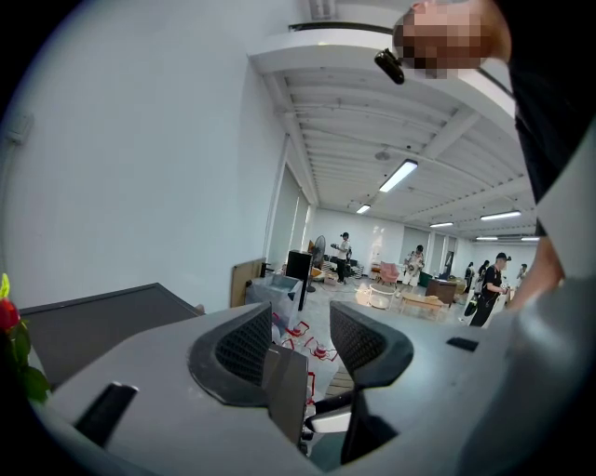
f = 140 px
the surface at (384, 200) camera depth: 4.1 metres
the surface at (204, 203) depth: 0.8 metres
the surface at (204, 153) distance from viewpoint: 0.7 metres
measured depth of the surface at (351, 231): 4.9 metres
the surface at (363, 268) vs the surface at (374, 116) closest: The surface at (374, 116)
camera range to the surface at (219, 199): 0.9 metres
